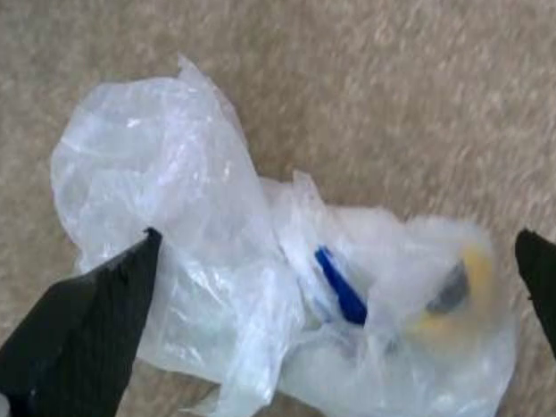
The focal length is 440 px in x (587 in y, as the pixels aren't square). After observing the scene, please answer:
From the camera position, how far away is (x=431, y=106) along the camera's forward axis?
187mm

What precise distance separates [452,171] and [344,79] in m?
0.055

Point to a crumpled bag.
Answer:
(270, 322)

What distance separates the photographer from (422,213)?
174 millimetres

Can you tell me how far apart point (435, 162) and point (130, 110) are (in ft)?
0.394

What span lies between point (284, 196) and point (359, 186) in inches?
1.86

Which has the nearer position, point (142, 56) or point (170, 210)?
point (170, 210)

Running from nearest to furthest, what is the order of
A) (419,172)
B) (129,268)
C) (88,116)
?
(129,268)
(88,116)
(419,172)

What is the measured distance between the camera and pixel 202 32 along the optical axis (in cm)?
19.7

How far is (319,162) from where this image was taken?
181 millimetres

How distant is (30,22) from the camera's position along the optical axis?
198 millimetres

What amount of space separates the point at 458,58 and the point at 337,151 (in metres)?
0.065

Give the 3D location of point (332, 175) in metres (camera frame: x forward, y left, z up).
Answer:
(0.179, -0.023, 0.010)

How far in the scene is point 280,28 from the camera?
0.644 feet

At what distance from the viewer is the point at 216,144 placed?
139 mm

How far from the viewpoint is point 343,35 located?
19.5 cm

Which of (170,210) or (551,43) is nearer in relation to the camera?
(170,210)

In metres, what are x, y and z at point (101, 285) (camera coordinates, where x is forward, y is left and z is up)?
(0.096, 0.038, -0.013)
